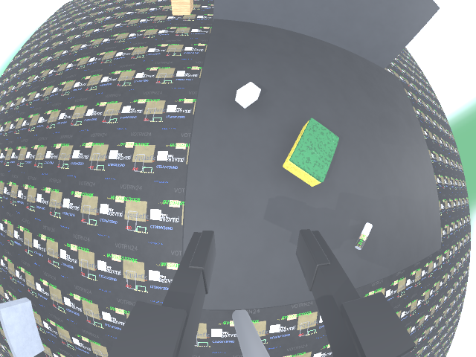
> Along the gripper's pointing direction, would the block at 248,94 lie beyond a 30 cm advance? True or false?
false
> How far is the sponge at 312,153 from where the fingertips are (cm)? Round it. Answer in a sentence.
I estimate 18 cm.
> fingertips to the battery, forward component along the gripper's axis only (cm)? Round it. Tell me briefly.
Something like 12 cm.
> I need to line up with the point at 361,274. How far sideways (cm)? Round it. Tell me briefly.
For the point at 361,274: 21 cm to the right.
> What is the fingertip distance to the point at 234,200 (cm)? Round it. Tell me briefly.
Something like 13 cm.
